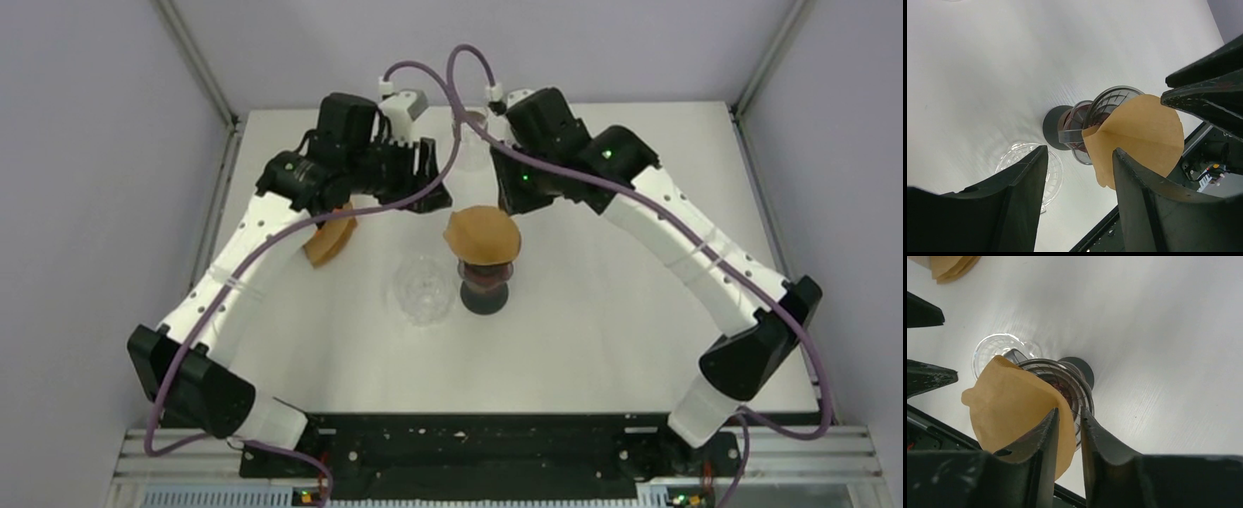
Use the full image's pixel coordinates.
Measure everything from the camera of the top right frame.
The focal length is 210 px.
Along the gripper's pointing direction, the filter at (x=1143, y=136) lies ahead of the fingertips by 0.056 meters.
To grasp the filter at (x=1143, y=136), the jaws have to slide right.
